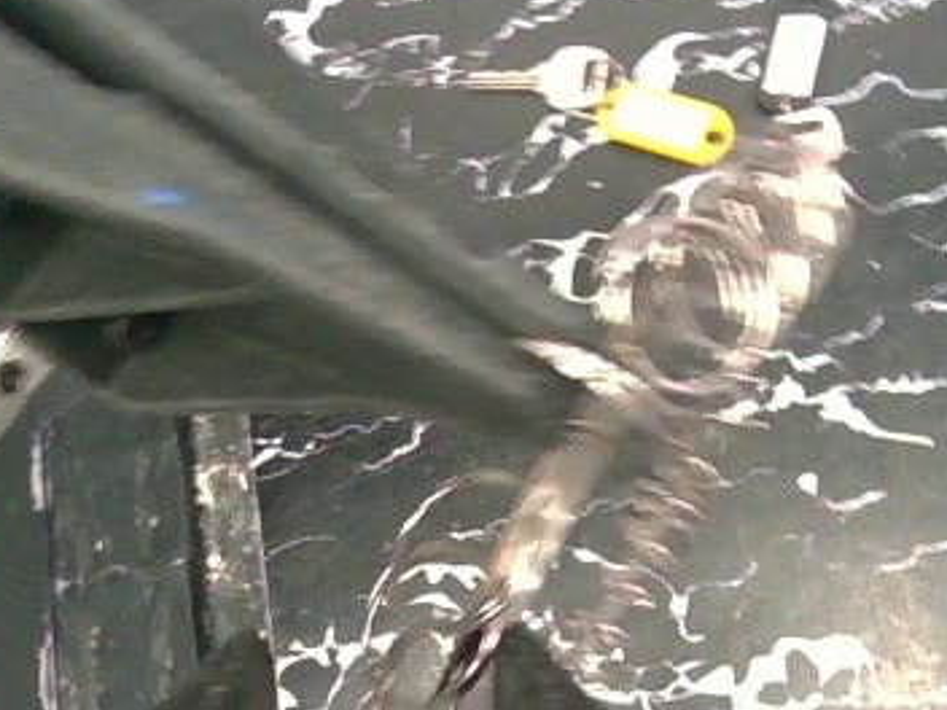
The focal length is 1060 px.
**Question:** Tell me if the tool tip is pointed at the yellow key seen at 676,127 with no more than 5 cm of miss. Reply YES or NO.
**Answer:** NO

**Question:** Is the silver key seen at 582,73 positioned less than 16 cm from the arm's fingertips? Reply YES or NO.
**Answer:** NO

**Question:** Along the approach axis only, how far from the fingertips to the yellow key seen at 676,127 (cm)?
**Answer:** 26.3 cm or so.

